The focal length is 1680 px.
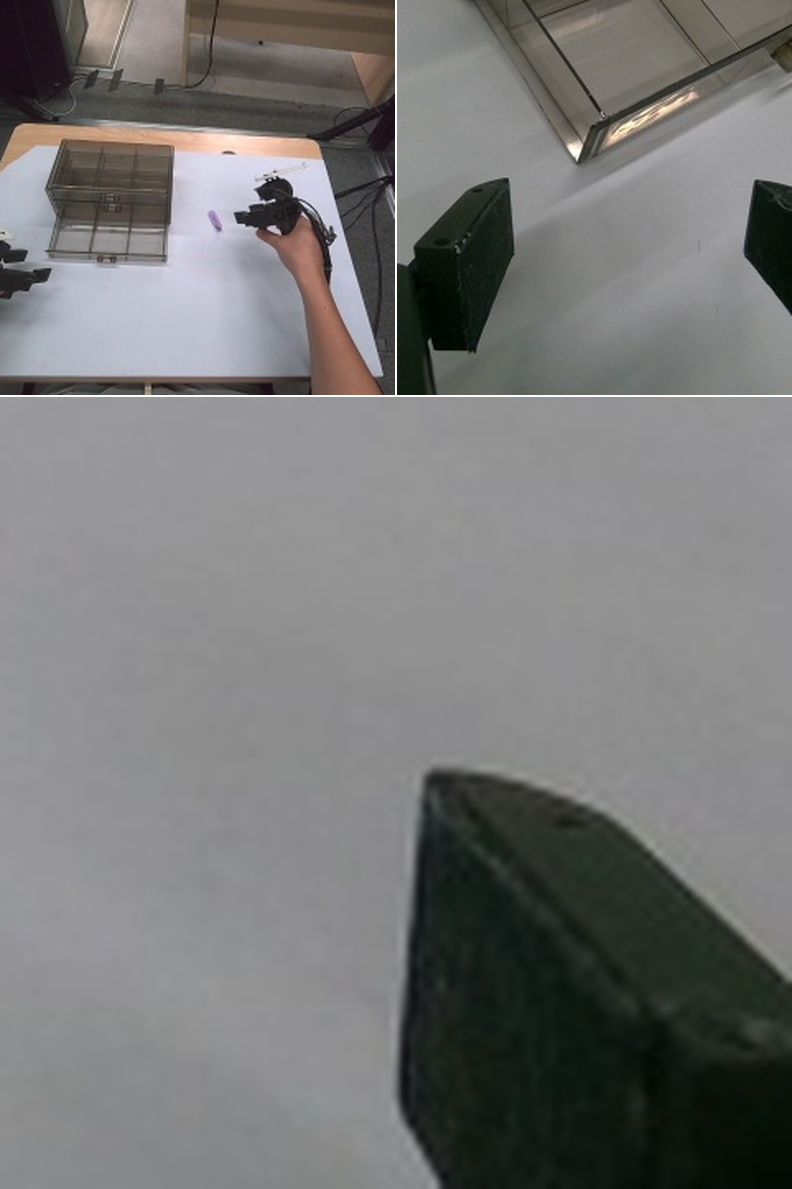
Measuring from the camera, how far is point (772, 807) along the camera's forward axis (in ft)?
0.581

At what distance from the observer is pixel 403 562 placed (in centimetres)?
18.3

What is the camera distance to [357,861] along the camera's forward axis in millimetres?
172

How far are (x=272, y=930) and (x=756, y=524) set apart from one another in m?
0.066

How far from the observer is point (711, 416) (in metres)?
0.191

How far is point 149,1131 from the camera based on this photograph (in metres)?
0.161

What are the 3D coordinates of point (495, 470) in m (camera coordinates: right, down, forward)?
(0.010, -0.034, 0.187)

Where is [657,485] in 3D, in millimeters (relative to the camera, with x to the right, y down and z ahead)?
(26, -32, 188)

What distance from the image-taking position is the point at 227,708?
17.6cm

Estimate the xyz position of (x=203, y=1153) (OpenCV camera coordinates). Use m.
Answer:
(-0.019, 0.035, 0.161)

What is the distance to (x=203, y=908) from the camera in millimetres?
169

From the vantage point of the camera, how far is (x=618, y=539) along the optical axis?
185mm

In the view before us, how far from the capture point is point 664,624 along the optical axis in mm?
183
